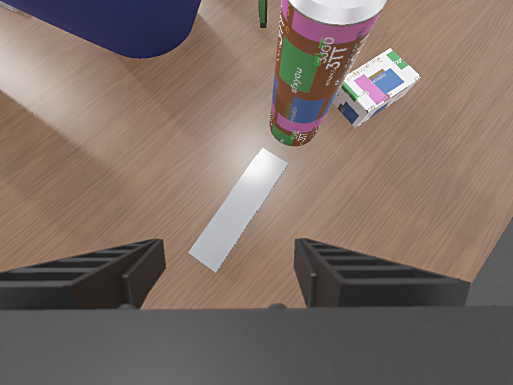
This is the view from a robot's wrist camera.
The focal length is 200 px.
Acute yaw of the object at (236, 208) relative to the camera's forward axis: 34°
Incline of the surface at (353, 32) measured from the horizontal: 90°
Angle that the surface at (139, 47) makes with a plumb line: 32°
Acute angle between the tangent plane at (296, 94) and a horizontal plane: 90°
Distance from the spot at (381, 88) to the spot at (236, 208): 189 mm
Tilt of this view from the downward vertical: 14°
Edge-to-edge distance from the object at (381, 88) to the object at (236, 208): 90 mm
